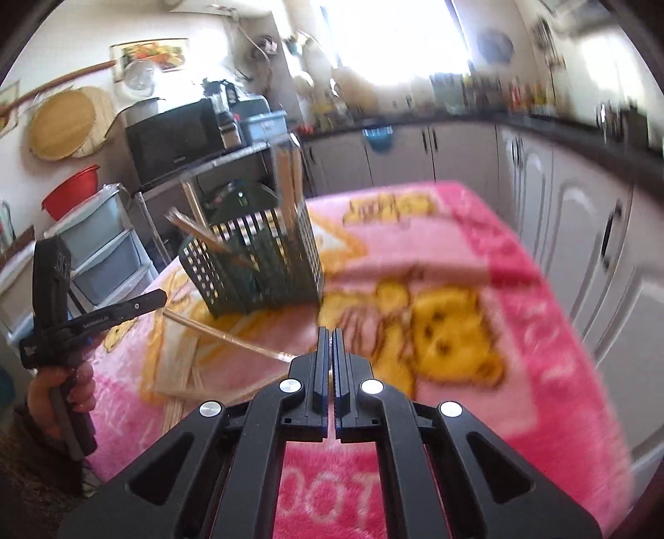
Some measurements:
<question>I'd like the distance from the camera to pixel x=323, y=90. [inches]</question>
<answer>About 68.6 inches</answer>
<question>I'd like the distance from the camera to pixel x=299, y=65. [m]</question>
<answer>About 1.561 meters</answer>
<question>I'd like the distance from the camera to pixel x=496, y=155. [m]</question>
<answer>About 1.114 meters</answer>
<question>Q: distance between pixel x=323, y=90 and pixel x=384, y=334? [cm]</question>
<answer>About 218.2 centimeters</answer>
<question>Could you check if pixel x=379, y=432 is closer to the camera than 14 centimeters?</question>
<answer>Yes</answer>
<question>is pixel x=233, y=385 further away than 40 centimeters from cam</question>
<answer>No</answer>
